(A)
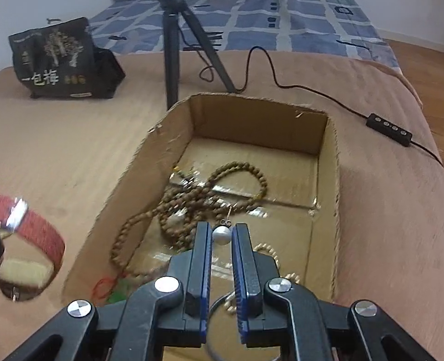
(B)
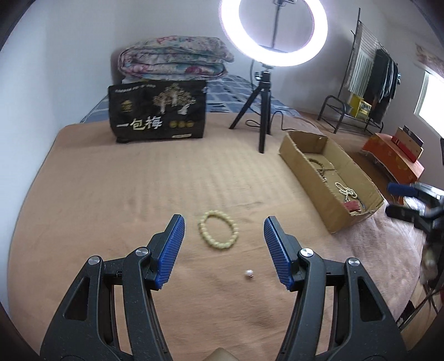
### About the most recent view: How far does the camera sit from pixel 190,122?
38.4 cm

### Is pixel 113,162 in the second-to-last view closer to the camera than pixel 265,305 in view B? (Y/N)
N

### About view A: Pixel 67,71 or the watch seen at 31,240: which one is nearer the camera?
the watch seen at 31,240

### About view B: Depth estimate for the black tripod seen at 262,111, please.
39.5 cm

